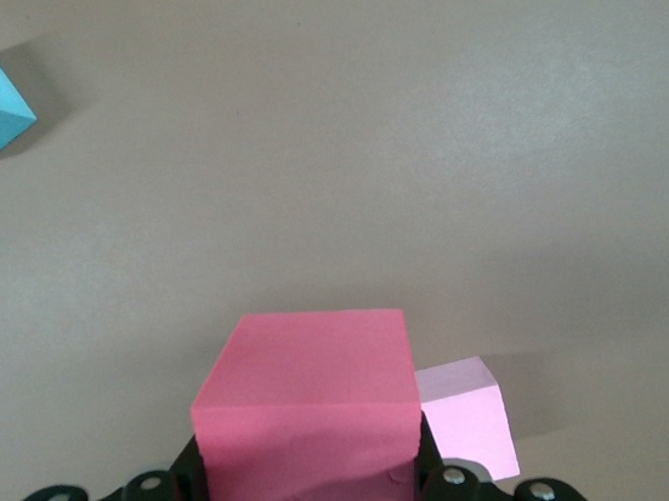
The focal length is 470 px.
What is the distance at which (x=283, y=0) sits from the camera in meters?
0.330

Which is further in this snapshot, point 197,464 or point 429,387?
point 429,387

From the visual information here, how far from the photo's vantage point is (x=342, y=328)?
16.1cm

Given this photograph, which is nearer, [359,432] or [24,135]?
[359,432]

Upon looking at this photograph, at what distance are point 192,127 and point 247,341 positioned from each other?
236 mm

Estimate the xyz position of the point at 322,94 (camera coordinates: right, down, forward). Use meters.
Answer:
(-0.008, -0.110, 0.332)

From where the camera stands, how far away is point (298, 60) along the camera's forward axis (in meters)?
0.332

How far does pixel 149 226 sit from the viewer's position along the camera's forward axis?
354 millimetres

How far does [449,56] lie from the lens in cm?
32.0

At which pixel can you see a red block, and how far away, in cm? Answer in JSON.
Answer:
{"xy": [309, 432], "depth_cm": 11.8}

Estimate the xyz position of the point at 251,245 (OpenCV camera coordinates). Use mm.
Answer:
(-60, -3, 346)

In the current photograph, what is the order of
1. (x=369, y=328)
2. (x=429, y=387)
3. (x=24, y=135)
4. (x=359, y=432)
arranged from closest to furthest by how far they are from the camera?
(x=359, y=432), (x=369, y=328), (x=429, y=387), (x=24, y=135)

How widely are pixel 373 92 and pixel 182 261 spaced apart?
0.607 feet

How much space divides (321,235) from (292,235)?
21 millimetres

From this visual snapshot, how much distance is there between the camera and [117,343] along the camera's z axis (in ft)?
1.194

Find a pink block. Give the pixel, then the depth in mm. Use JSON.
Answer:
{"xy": [471, 416], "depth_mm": 276}

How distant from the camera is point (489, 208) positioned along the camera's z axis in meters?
0.324

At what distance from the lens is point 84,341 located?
36.7cm

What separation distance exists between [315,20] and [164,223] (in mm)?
182
